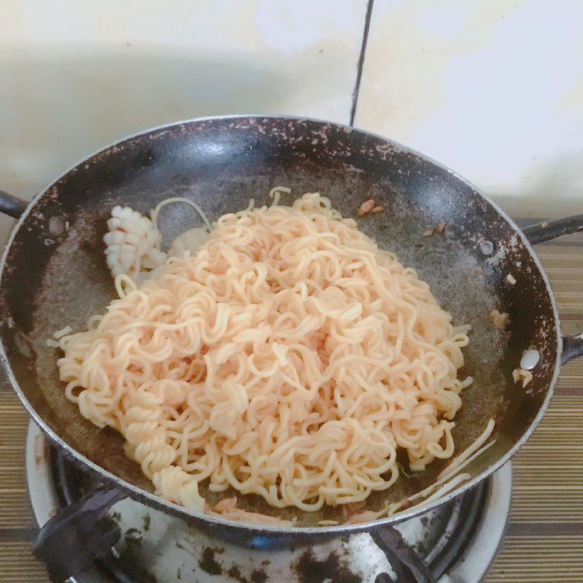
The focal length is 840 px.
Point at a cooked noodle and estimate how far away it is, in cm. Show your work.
Position in the image: (274, 363)
Endpoints: (58, 366), (460, 357)
Span in pixels = √((460 − 58)² + (366 − 357)²) = 402 px
Real span ≈ 22.0 cm
Distance from the camera = focal length × real span / span in pixels = 840 × 22.0 / 402 = 46.0 cm
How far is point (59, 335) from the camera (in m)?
0.455
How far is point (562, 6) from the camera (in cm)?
48.6
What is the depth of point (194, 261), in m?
0.493
